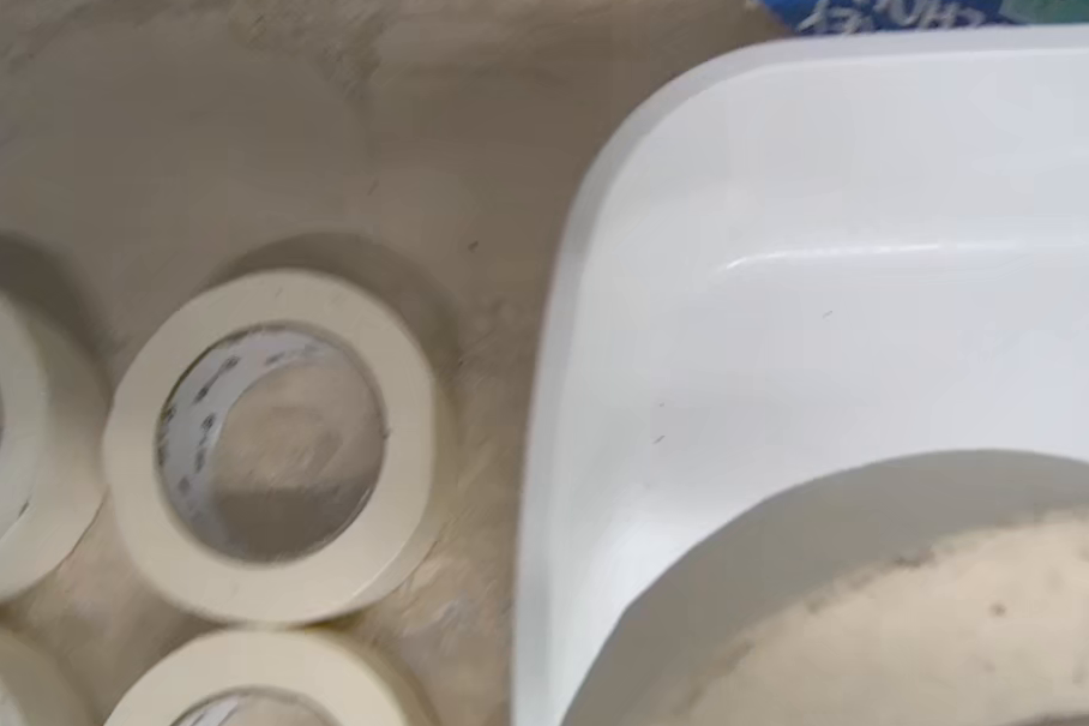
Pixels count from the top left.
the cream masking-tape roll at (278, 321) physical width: 11.6 centimeters
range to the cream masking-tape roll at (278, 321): 28.2 centimeters
